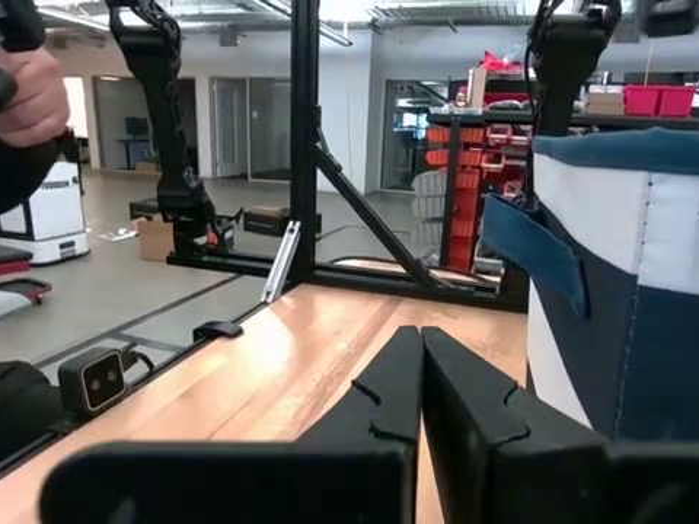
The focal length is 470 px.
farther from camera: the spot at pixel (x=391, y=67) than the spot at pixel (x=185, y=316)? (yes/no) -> yes
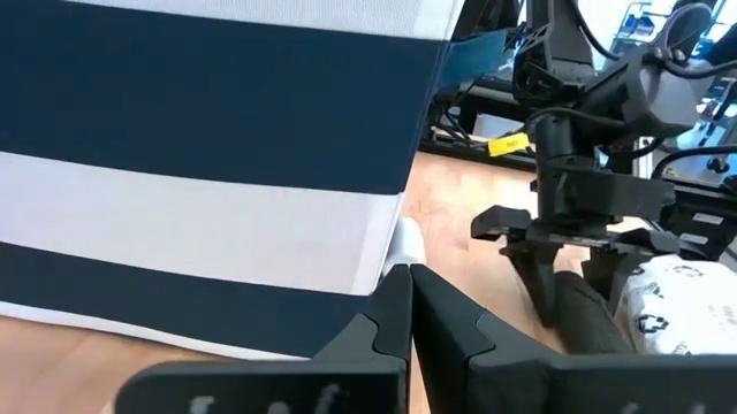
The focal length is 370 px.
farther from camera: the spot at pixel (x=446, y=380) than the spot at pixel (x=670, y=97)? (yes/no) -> no
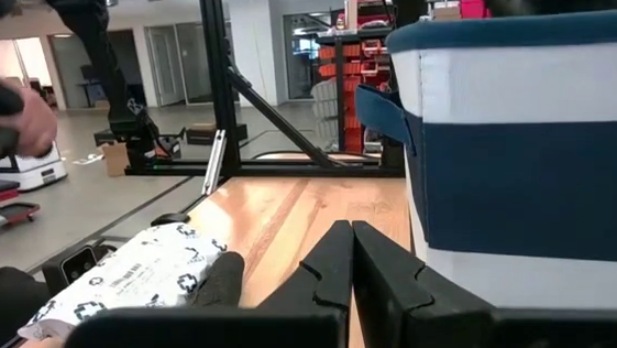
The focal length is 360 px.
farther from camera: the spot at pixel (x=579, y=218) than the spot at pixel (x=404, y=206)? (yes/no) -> no
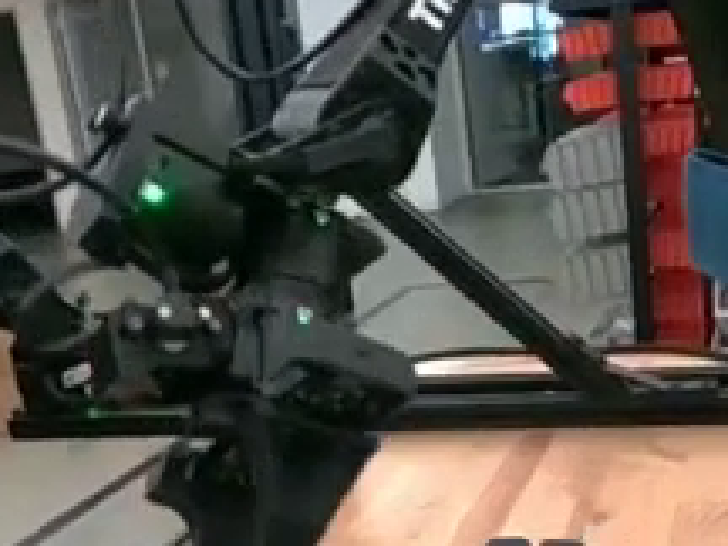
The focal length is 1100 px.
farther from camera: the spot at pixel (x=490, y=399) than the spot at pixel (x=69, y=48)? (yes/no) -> no
